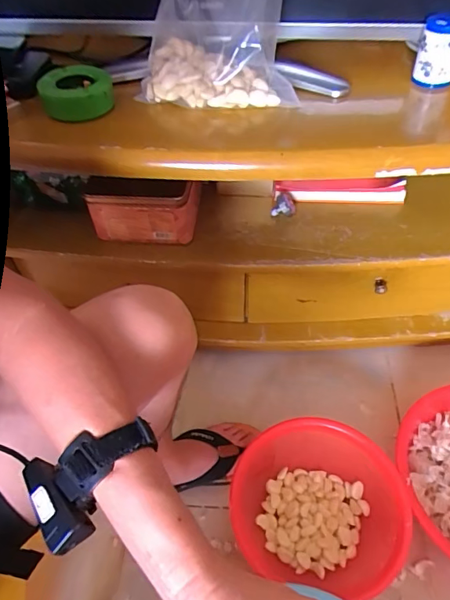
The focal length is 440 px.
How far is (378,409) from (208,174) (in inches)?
22.94

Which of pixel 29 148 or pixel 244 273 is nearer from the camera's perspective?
pixel 29 148

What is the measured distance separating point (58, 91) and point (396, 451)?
2.603 feet

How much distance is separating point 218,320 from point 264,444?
0.827 feet

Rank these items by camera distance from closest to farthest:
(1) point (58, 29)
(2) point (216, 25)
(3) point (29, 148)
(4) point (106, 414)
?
(4) point (106, 414)
(3) point (29, 148)
(2) point (216, 25)
(1) point (58, 29)

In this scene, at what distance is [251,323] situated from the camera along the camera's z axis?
892 millimetres

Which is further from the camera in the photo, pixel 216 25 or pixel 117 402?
pixel 216 25

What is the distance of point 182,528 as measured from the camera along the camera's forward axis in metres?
0.302

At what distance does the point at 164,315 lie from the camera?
0.420m

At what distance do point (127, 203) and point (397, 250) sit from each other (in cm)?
45.7

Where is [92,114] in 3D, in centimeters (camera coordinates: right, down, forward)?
(-18.1, -25.2, 60.3)

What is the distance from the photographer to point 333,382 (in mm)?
916

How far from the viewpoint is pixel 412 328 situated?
89.9cm

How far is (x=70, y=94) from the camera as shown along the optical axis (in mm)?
591

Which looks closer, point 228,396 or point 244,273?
point 244,273

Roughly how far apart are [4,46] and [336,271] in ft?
2.221

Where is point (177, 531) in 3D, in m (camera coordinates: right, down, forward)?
(-0.032, 0.157, 0.300)

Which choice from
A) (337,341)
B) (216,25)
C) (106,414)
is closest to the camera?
(106,414)

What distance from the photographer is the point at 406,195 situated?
2.746 feet

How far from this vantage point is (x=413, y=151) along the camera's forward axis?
1.783 ft

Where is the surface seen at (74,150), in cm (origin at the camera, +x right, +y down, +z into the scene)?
(-19.8, -19.7, 58.3)

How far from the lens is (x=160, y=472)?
0.323 meters

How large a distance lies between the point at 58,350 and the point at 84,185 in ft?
1.788
